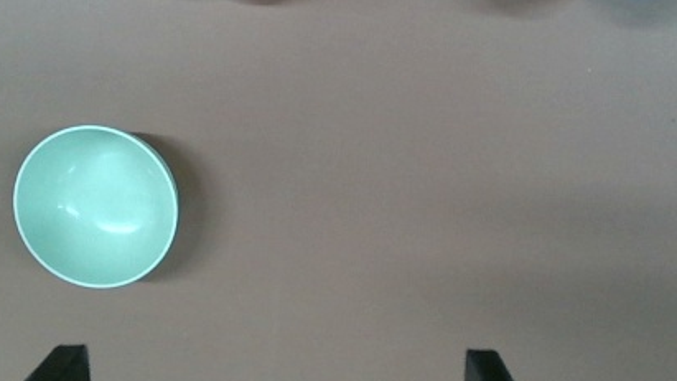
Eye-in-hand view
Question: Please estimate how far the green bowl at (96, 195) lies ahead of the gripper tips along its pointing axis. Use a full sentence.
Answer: The approach-axis offset between the TCP and the green bowl at (96, 195) is 0.40m.

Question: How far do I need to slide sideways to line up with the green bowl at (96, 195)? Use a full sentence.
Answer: I need to move sideways to line up with the green bowl at (96, 195), and the move is 0.19m left.

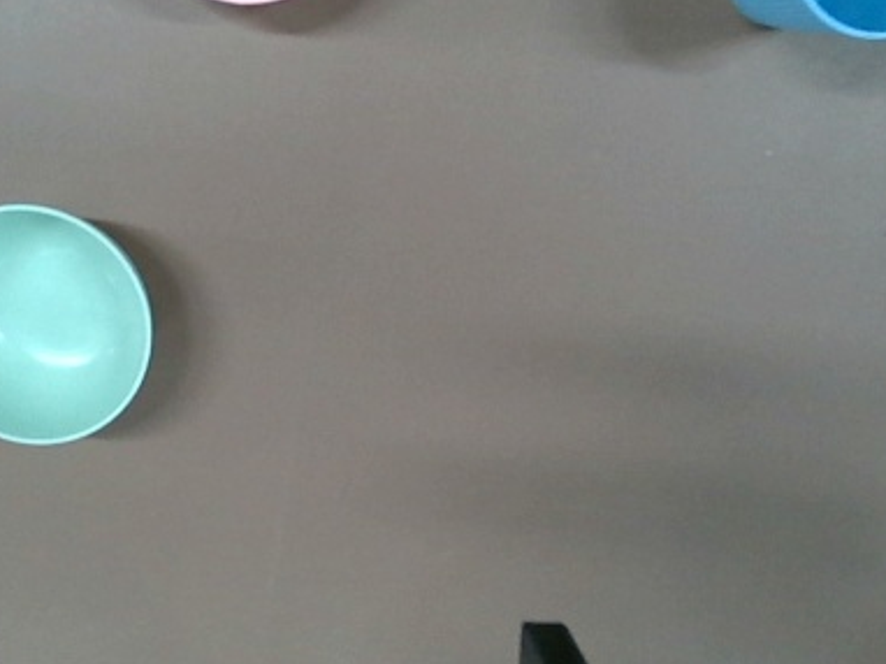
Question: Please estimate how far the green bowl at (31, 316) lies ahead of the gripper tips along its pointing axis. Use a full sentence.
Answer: The approach-axis offset between the TCP and the green bowl at (31, 316) is 0.38m.

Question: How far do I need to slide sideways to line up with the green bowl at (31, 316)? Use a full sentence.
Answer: I need to move sideways to line up with the green bowl at (31, 316), and the move is 0.16m left.

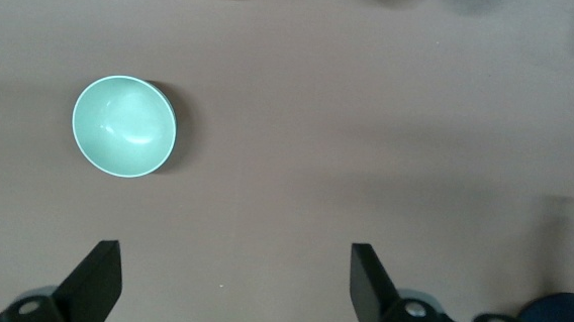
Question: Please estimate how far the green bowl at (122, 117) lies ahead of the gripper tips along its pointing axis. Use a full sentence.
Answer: The approach-axis offset between the TCP and the green bowl at (122, 117) is 0.39m.

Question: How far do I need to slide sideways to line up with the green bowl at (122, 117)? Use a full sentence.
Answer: I need to move sideways to line up with the green bowl at (122, 117), and the move is 0.18m left.

